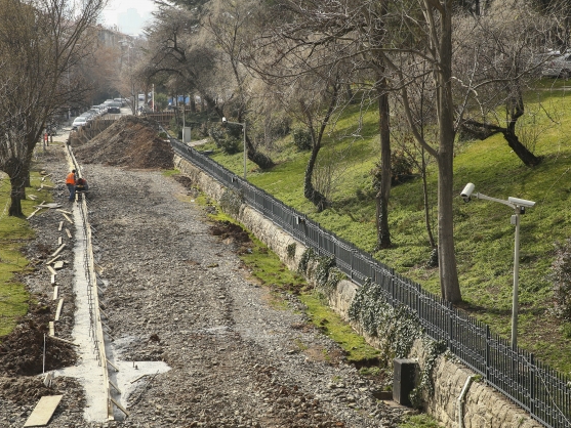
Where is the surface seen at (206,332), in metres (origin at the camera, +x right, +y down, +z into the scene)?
(-2.05, 3.08, 19.99)

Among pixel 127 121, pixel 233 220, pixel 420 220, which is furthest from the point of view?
pixel 127 121

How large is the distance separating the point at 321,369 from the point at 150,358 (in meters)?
4.08

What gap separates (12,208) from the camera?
35.9 meters

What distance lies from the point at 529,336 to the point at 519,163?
12535 millimetres

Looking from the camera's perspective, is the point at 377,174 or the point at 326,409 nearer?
the point at 326,409

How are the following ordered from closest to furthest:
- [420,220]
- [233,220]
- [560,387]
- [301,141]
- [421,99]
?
1. [560,387]
2. [421,99]
3. [420,220]
4. [233,220]
5. [301,141]

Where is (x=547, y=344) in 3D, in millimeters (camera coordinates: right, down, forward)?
(5307, 2643, 15507)

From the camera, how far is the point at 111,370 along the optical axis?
56.6 feet

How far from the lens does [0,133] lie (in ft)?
101

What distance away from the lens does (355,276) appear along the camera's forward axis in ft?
68.7

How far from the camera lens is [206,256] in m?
28.4

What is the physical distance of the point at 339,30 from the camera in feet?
60.0

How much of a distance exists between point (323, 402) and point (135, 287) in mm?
10631

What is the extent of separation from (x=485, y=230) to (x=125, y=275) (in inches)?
465

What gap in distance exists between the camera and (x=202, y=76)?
61.9m

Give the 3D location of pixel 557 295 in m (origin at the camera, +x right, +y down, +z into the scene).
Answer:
(5.95, 1.78, 16.79)

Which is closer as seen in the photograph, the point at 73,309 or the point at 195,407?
the point at 195,407

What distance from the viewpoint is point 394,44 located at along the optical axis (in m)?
22.6

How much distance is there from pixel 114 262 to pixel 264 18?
19209 mm

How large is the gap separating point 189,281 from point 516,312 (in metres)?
13.4

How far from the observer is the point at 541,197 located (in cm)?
2356

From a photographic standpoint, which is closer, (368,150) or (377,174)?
(377,174)
